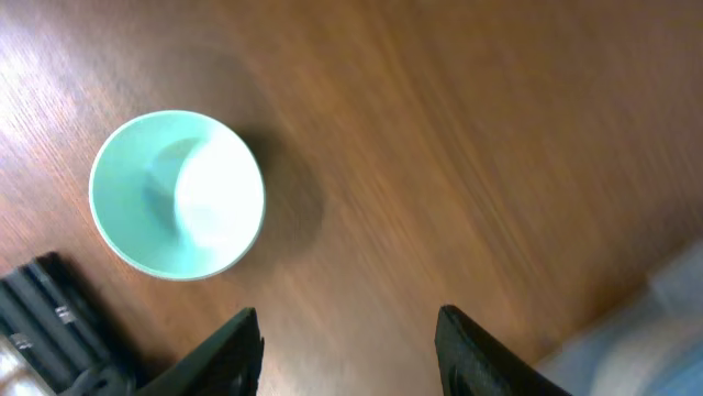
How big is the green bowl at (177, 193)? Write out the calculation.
Physical span ≈ 12.2 cm
Opposite edges: (176, 110), (176, 279)
Span in the image = 279 - 110 = 169 px
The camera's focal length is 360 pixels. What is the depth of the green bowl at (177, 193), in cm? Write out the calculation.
Distance = focal length * physical span / span in the image = 360 * 12.2 / 169 = 26.0 cm
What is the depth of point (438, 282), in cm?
31.5
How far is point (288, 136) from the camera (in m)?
0.288
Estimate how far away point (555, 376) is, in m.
0.331
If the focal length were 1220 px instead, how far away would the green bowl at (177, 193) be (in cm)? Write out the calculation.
Distance = focal length * physical span / span in the image = 1220 * 12.2 / 169 = 88.1 cm
